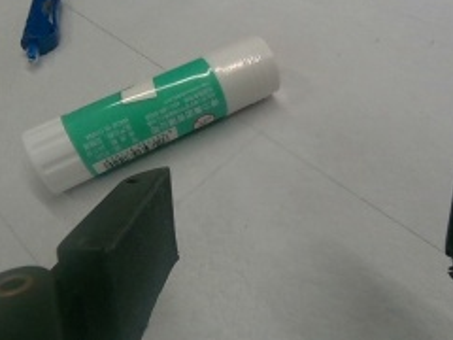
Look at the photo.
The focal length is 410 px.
| the glue stick max extent | 0.097 m |
| the glue stick width estimate | 0.023 m |
